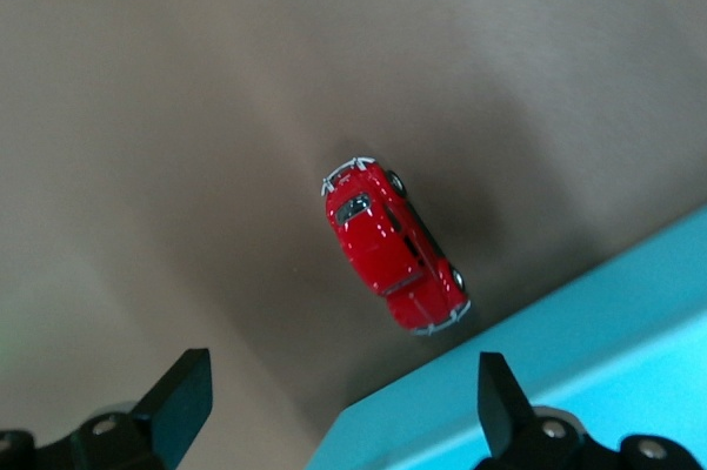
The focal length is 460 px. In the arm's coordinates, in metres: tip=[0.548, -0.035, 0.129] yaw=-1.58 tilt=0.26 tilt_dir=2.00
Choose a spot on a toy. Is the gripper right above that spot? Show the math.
Toy: pixel (388, 243)
Spot straight below the gripper: (398, 268)
Error right in the picture ≈ -0.005 m
Error up in the picture ≈ 0.014 m
Picture right, in the arm's axes = (cos(yaw), sin(yaw)) = (cos(-1.58), sin(-1.58)) = (-0.009, -1.000)
Picture up, in the arm's axes = (-sin(yaw), cos(yaw)) = (1.000, -0.009)
Move = error right × picture right + error up × picture up = -0.005 × (-0.009, -1.000) + 0.014 × (1.000, -0.009) = (0.014, 0.005) m
New position = tip + move = (0.548, -0.035) + (0.014, 0.005) = (0.562, -0.030) m
Distance to move = √(0.014² + 0.005²) = 0.015 m
Lined up (within 0.02 m)? 0.015 < 0.02, so yes
